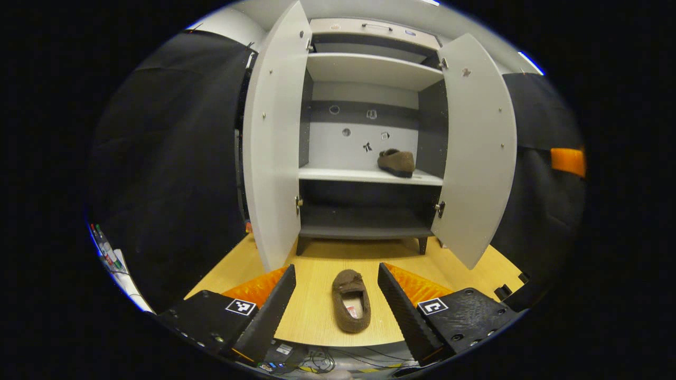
- farther of the smooth light wood floor at pixel (317, 311) and point (309, 266): point (309, 266)
- estimated depth of the cabinet at pixel (369, 71): 18.3 inches
- point (343, 111) depth (from camera): 24.4 inches
- measured depth of point (401, 295): 3.5 inches
- point-to-point distance the smooth light wood floor at pixel (317, 311)–the cabinet at pixel (369, 71): 33.7 inches
- 3D dist point (309, 266) to point (373, 287): 7.6 inches
- point (471, 255) vs point (243, 140) depth delta: 4.1 inches
